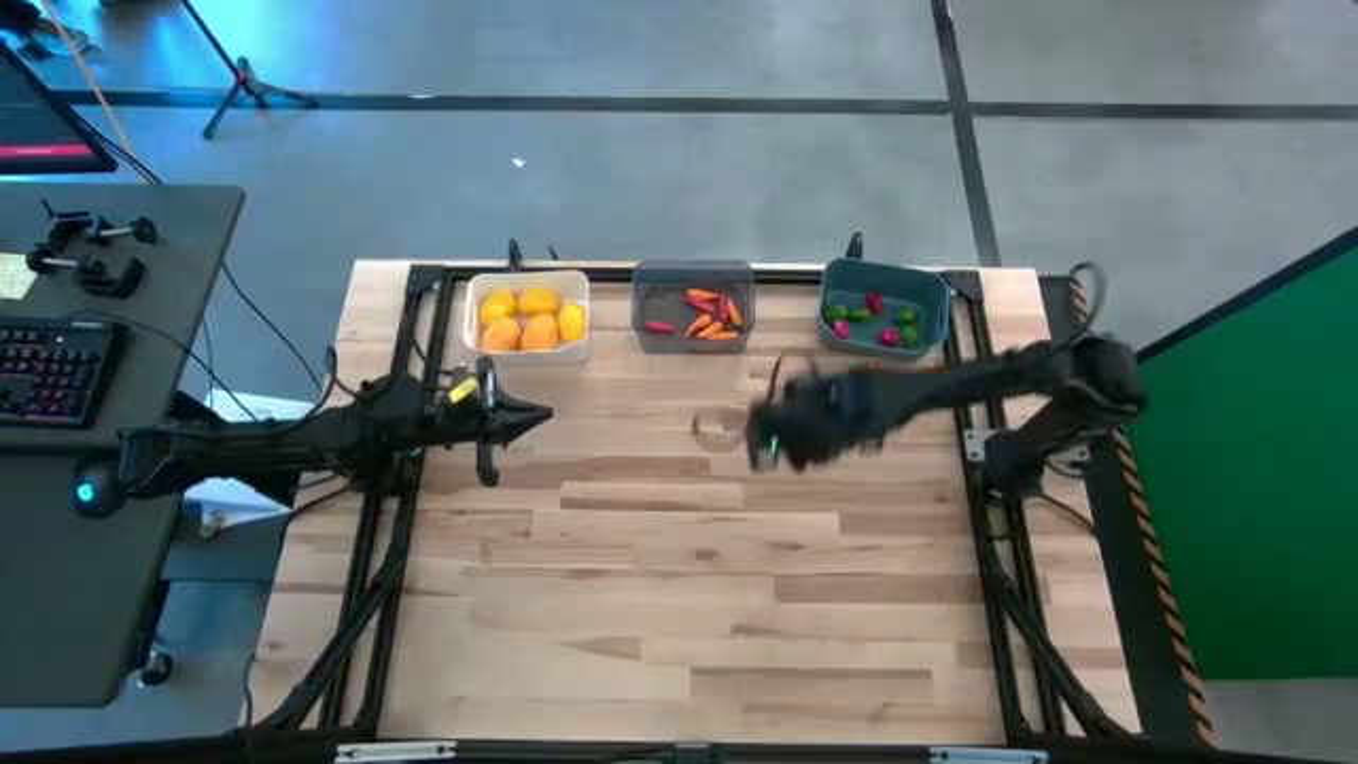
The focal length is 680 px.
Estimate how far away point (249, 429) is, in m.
0.826
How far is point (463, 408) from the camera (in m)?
0.840
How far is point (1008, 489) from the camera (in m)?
0.914
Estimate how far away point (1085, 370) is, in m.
0.688
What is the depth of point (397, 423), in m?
0.812
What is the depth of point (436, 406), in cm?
88.5
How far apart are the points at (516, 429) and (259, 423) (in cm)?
31.0
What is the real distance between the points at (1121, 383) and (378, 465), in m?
0.882
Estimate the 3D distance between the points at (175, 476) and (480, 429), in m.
0.363
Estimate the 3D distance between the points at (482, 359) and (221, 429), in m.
0.319
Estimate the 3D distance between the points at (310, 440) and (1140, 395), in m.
0.933
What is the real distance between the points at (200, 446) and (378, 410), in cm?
22.0
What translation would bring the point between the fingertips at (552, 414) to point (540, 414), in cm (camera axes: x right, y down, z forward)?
-1.5, -0.1, -1.2
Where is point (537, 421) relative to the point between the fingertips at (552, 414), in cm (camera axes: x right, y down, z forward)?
-1.8, 0.8, -0.9
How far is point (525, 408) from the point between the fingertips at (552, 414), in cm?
3.8
